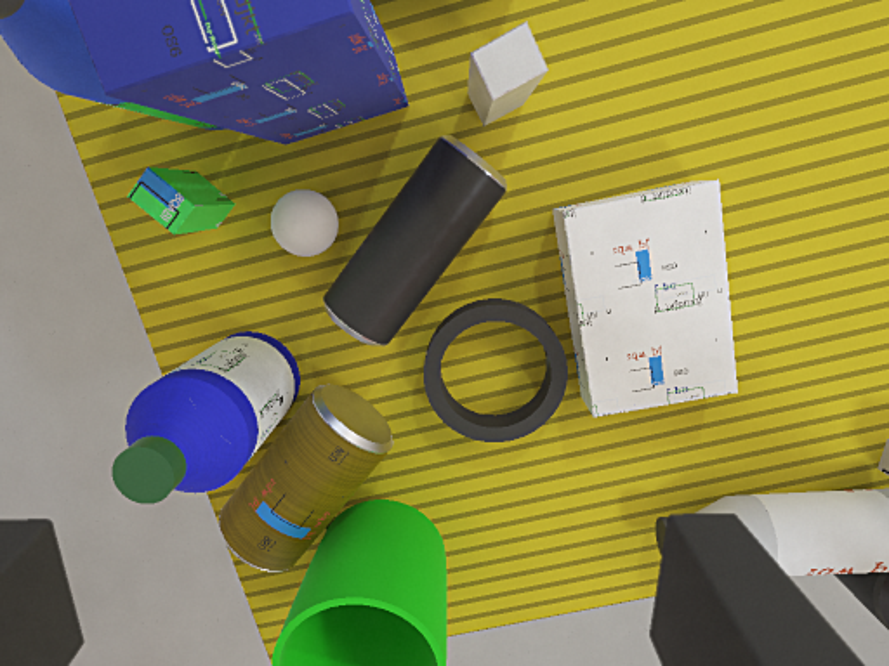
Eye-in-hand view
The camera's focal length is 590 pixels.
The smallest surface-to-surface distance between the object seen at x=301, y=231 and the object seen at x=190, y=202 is 32 mm.
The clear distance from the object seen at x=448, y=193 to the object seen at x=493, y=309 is 22 mm.
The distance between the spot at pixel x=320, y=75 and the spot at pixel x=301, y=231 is 131 mm.
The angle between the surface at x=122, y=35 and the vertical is 90 degrees.
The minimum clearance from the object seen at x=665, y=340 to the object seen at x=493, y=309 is 9 mm.
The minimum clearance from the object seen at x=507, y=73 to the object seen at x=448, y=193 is 19 mm.
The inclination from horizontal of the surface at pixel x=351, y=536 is 88 degrees.
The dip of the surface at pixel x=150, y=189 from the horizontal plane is 0 degrees.
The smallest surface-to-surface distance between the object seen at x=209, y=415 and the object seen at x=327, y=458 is 5 mm.
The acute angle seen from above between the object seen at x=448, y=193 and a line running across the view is 52 degrees.
